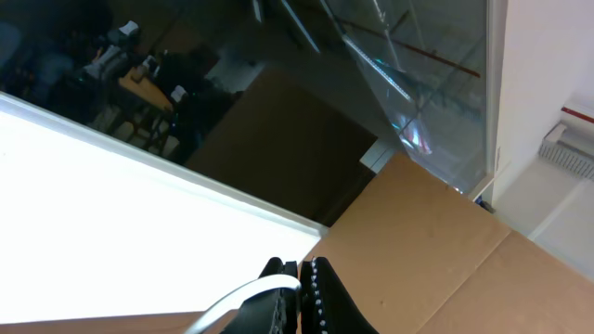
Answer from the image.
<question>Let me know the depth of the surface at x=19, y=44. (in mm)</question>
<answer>408 millimeters</answer>
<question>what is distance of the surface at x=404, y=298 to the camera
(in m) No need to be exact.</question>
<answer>0.90 meters</answer>
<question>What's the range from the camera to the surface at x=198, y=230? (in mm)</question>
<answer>687 millimeters</answer>
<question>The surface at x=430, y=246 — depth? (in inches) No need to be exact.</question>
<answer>36 inches</answer>
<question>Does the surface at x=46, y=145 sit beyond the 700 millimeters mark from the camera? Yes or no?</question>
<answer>No</answer>
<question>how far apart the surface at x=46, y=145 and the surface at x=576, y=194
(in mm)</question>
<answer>3534 millimeters</answer>
